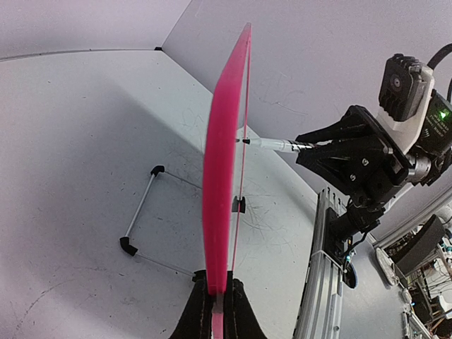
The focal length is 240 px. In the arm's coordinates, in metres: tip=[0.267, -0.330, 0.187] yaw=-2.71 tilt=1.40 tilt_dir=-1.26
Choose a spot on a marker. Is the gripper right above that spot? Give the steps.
Marker: at (287, 146)
Spot straight below the gripper: (118, 336)
Error right in the picture ≈ 0.048 m
Error up in the picture ≈ 0.117 m
Picture right, in the arm's axes = (cos(yaw), sin(yaw)) = (cos(-2.71), sin(-2.71)) = (-0.908, -0.418)
Picture up, in the arm's axes = (-sin(yaw), cos(yaw)) = (0.418, -0.908)
Move = error right * picture right + error up * picture up = 0.048 * (-0.908, -0.418) + 0.117 * (0.418, -0.908) = (0.005, -0.126) m
Goal = tip + move = (0.267, -0.330) + (0.005, -0.126) = (0.272, -0.456) m
Length of the move = sqrt(0.005^2 + (-0.126)^2) = 0.126 m
Lined up (within 0.02 m)? 0.126 >= 0.02, so no
